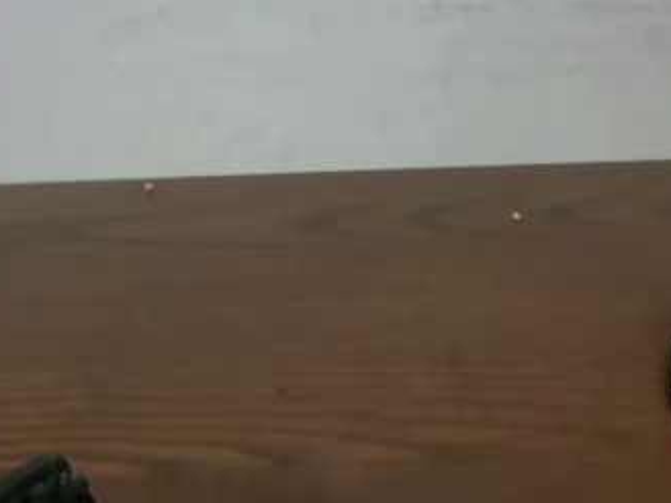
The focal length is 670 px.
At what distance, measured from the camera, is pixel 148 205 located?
1.890ft

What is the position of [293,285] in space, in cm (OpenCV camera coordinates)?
(-2.7, 2.3, 45.4)

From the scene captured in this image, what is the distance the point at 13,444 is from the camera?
1.122 feet

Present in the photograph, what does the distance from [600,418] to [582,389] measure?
22 millimetres

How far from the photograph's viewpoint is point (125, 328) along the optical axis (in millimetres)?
422

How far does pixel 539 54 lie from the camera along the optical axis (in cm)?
57.0

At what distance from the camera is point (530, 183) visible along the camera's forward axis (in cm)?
58.0

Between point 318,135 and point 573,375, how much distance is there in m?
0.343

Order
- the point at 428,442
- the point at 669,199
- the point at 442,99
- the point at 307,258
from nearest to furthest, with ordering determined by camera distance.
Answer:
the point at 428,442
the point at 307,258
the point at 669,199
the point at 442,99

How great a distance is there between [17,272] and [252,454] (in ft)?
0.857

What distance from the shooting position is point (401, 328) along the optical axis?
1.327ft

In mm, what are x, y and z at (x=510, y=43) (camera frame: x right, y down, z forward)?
(152, -180, 566)

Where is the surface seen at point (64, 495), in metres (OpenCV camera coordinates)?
(-0.038, 0.034, 0.096)

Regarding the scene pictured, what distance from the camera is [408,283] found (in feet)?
1.471

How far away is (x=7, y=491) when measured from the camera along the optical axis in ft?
0.276

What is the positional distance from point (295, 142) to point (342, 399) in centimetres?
32.2

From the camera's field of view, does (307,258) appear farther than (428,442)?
Yes

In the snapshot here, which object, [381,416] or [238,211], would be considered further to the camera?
[238,211]

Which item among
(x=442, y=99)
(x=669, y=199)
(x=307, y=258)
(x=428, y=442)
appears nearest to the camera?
(x=428, y=442)

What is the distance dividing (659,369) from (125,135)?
0.483m

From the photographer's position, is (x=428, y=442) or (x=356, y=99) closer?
(x=428, y=442)

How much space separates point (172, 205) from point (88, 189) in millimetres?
92

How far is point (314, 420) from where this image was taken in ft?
1.118
